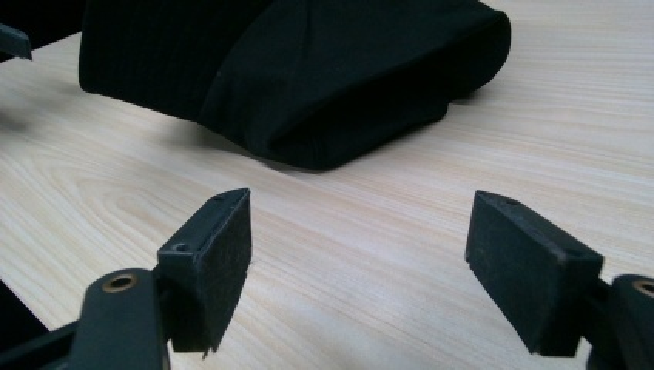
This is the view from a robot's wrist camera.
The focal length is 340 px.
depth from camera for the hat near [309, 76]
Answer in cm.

It's roughly 18.0 centimetres from the lens.

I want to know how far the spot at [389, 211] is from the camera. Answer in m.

0.178 metres.

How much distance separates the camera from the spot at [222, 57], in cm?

Depth: 19.8 centimetres.

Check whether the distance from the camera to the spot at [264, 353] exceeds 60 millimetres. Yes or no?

Yes

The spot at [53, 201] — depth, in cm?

The camera is 23.6 centimetres from the spot at [53, 201].

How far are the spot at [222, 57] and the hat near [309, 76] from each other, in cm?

It's about 5.7 centimetres.

